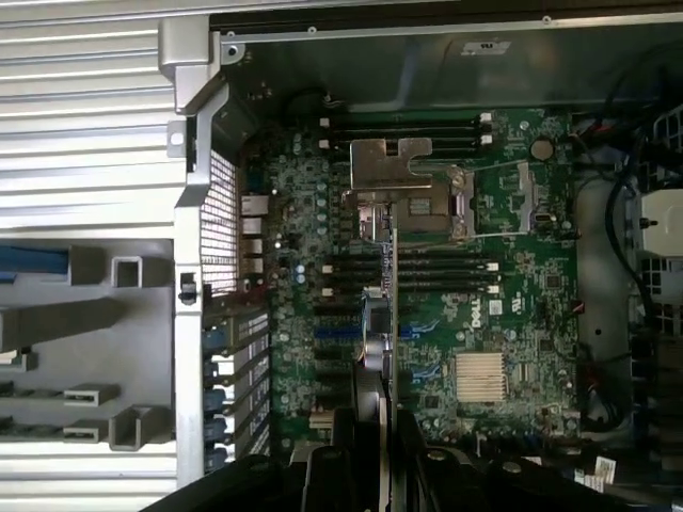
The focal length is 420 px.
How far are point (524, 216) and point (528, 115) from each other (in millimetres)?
111

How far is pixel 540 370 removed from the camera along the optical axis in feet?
1.252

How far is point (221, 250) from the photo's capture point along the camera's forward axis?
12.03 inches

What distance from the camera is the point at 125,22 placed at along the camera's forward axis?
437mm

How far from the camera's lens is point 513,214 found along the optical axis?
387 mm

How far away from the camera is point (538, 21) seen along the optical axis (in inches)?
9.68

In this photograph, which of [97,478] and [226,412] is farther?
[97,478]

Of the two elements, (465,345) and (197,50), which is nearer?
(197,50)

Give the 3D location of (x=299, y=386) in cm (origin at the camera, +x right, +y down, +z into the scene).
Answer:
(-3.9, 11.8, 39.6)

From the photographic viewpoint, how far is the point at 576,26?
248 millimetres

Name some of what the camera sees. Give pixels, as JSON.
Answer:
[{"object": "card", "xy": [391, 289]}, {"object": "open processor socket", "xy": [411, 197]}]

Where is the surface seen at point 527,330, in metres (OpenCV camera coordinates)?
(0.172, 0.063, 0.384)

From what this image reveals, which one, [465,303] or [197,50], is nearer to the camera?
[197,50]

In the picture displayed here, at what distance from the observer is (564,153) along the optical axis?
0.386m

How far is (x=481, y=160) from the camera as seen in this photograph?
0.390 meters

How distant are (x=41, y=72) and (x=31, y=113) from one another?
0.046 metres

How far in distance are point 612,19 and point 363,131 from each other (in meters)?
0.205

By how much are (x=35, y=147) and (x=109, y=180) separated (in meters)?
0.091
